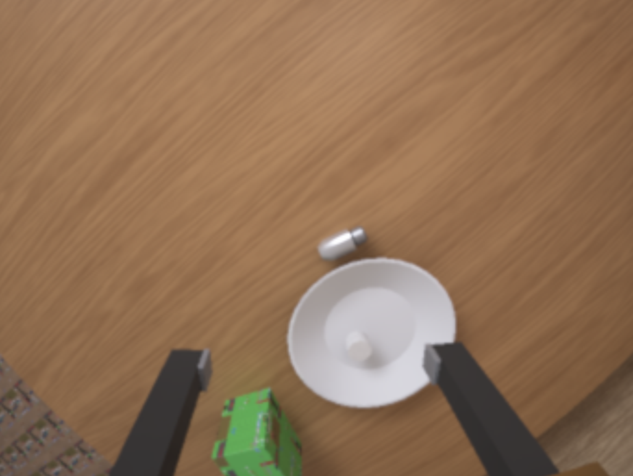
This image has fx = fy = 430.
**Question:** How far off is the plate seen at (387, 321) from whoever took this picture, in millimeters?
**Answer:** 434 millimetres

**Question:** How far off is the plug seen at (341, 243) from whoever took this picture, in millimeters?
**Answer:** 392 millimetres

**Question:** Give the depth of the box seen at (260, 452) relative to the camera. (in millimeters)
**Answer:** 363 millimetres

